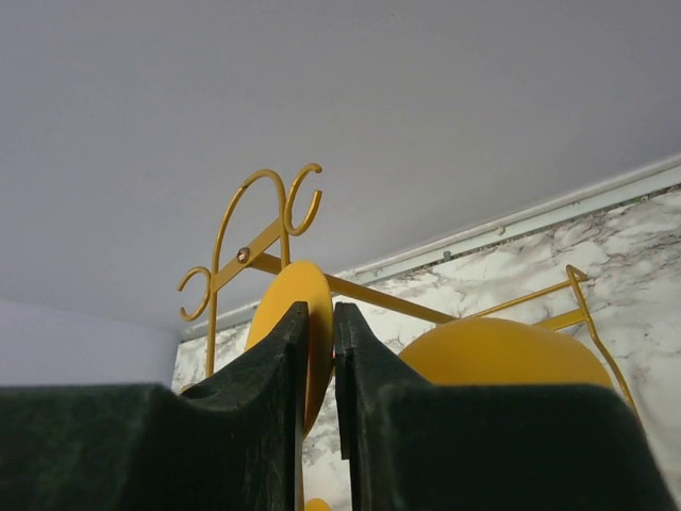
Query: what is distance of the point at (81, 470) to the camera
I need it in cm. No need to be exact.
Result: 3 centimetres
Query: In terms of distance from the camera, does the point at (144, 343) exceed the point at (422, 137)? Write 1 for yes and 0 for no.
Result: 1
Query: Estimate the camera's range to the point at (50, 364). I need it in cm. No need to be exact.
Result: 89 centimetres
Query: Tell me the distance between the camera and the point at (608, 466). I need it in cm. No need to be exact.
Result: 3 centimetres
